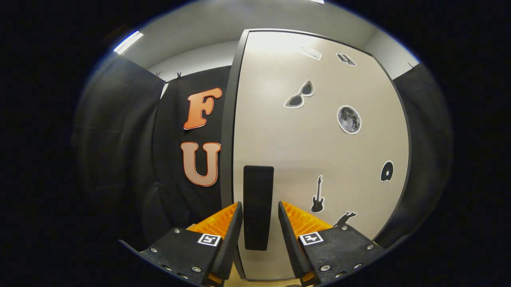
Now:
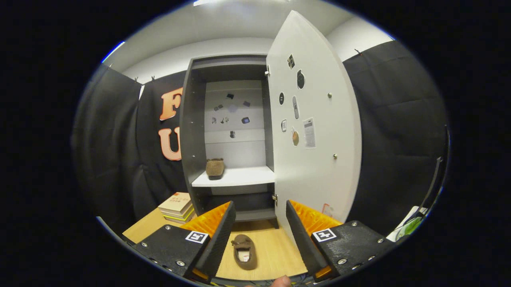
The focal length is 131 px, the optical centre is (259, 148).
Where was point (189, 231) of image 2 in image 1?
on the gripper
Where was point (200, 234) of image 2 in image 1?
on the gripper
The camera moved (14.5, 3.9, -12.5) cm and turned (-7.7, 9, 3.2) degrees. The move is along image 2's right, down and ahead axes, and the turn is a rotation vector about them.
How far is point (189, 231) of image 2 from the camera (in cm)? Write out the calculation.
Match in image 1: it moves with the camera, so can't triangulate
Depth by eye: about 6.0 cm
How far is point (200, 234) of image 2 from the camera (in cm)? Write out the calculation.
Match in image 1: it moves with the camera, so can't triangulate
Depth by eye: about 5.9 cm
